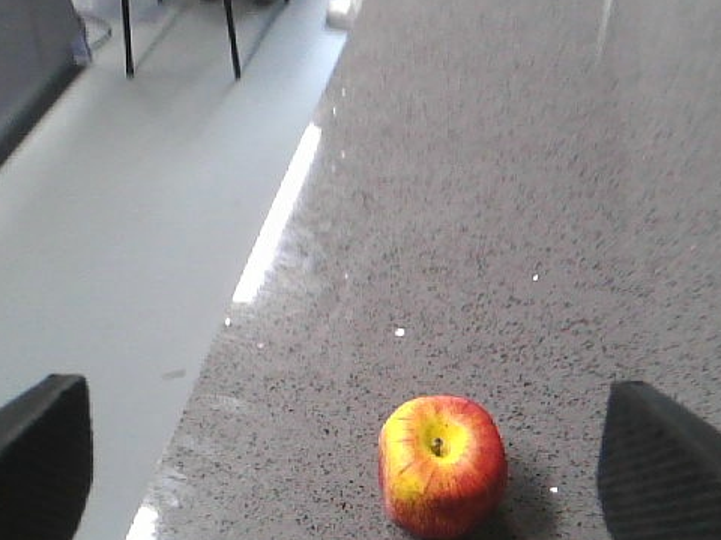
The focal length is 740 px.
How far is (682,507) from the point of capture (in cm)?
9.6

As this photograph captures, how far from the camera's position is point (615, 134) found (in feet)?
2.157

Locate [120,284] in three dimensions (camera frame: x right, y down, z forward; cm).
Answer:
(-56.6, 3.4, 174.9)

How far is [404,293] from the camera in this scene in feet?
1.790

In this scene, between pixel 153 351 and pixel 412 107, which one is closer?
pixel 412 107

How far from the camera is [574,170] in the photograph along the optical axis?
62.8 centimetres

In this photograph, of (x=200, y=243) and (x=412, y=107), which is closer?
(x=412, y=107)

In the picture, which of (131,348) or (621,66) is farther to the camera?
(131,348)

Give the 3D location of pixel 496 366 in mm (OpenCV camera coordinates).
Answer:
(90, 65, 497)

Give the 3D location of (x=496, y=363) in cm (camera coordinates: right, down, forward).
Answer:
(9.0, 6.3, 49.8)

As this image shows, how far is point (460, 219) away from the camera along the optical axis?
0.596 m

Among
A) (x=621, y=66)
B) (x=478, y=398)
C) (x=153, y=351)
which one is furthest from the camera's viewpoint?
(x=153, y=351)

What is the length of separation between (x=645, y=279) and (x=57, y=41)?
2236 millimetres

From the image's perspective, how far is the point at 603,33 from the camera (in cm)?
77.7

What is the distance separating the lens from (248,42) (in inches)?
97.89

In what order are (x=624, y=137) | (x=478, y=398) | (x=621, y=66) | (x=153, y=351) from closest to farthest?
(x=478, y=398), (x=624, y=137), (x=621, y=66), (x=153, y=351)

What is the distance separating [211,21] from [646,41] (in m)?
2.121

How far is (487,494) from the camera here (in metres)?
0.379

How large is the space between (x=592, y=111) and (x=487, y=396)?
331 millimetres

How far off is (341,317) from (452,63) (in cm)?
35.0

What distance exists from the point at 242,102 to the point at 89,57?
625 millimetres

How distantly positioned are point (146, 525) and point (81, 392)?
0.357 metres

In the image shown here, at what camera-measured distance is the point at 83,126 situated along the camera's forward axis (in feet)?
7.234
